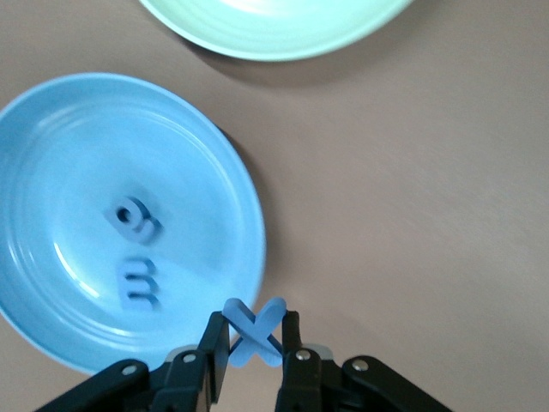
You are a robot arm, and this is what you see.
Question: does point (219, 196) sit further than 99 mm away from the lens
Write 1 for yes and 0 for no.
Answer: 1

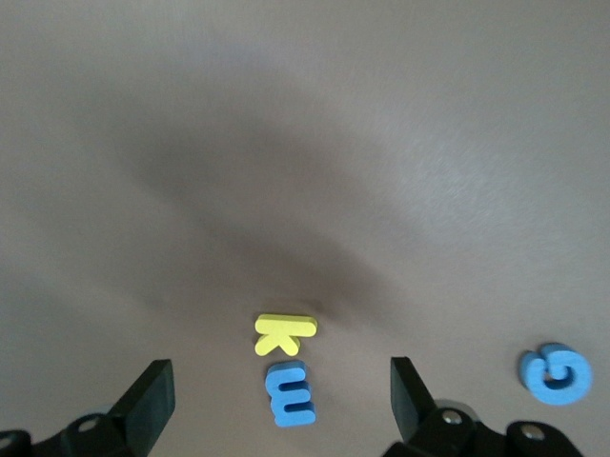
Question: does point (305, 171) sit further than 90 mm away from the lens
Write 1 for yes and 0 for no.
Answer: 1

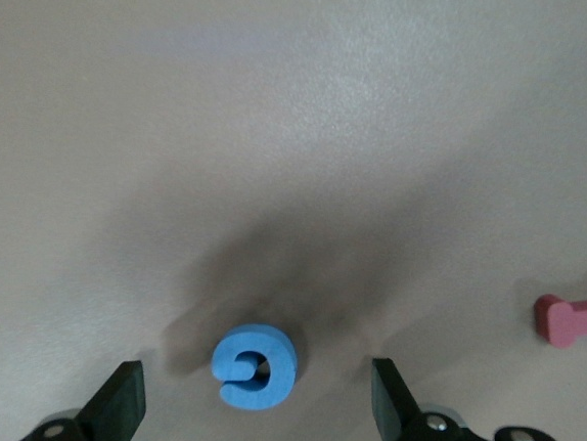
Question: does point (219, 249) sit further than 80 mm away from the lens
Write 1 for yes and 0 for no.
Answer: 1

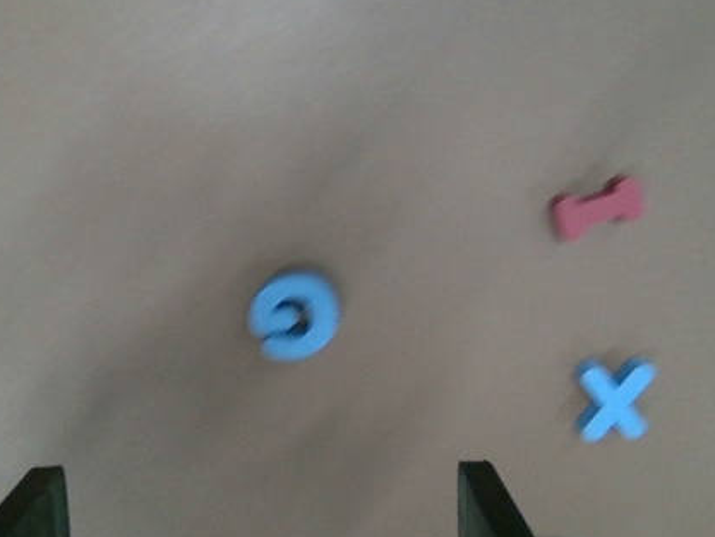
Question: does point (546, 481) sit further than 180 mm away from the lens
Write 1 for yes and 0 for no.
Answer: 1

